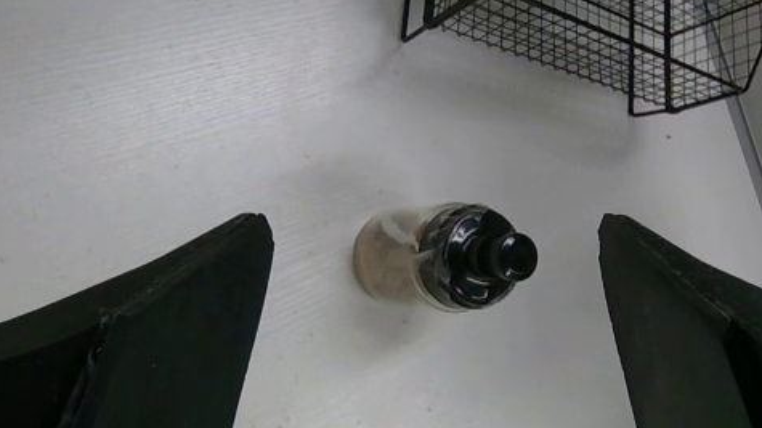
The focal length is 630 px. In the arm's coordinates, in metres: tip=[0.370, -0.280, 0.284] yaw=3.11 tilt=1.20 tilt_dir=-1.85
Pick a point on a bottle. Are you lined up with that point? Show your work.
Bottle: at (456, 257)
Where the gripper would land if it went straight down: (208, 277)
Offset right in the image ≈ 0.105 m
Offset up in the image ≈ 0.008 m
Image right, in the arm's axes = (cos(yaw), sin(yaw)) = (cos(3.11), sin(3.11)) = (-1.000, 0.032)
Image up, in the arm's axes = (-sin(yaw), cos(yaw)) = (-0.032, -1.000)
Move = offset right × image right + offset up × image up = 0.105 × (-1.000, 0.032) + 0.008 × (-0.032, -1.000) = (-0.105, -0.005) m
Target = tip + move = (0.370, -0.280) + (-0.105, -0.005) = (0.265, -0.285) m
Length of the move = √((-0.105)² + (-0.005)²) = 0.105 m
Lined up (within 0.02 m)? 0.105 ≥ 0.02, so no
